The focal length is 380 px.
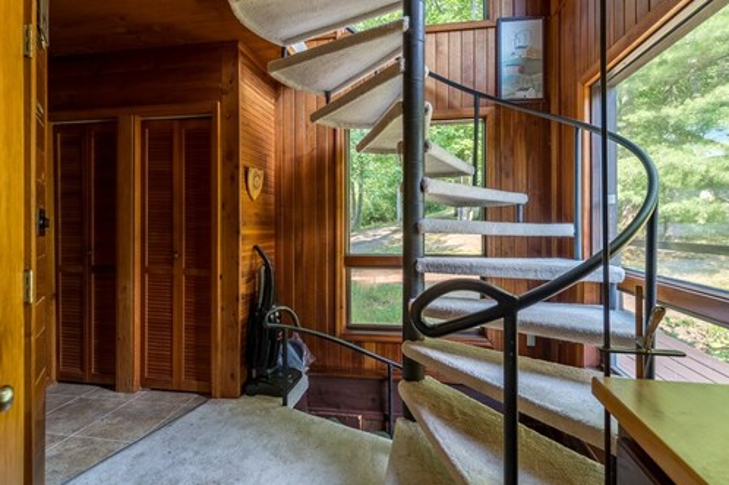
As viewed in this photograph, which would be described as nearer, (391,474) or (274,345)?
(391,474)

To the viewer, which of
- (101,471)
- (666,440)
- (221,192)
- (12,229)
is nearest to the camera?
(666,440)

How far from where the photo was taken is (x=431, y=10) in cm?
319

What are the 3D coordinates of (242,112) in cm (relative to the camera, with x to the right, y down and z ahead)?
(-88, -94, 270)

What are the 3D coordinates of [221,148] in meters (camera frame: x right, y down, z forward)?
(-1.02, -0.67, 2.68)

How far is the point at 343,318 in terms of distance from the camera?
10.6ft

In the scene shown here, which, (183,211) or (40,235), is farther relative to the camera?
(183,211)

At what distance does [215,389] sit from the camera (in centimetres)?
270

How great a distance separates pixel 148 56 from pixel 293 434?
2.77 m

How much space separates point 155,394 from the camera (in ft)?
9.01

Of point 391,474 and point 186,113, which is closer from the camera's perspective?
point 391,474

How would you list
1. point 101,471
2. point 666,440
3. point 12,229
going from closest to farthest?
1. point 666,440
2. point 12,229
3. point 101,471

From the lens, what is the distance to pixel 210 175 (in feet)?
8.95

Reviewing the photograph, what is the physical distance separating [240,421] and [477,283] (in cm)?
195

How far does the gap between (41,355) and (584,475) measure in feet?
6.39

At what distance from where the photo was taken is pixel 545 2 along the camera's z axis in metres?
3.01

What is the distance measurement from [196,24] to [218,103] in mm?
497

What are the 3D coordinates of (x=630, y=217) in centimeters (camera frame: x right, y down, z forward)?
(143, -14, 208)

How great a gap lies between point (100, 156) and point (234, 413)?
2.10 meters

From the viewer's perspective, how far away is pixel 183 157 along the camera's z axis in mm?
2752

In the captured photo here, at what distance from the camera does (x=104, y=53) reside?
2757 millimetres

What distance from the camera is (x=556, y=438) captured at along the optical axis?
2.70 metres

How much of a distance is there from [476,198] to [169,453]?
2138mm
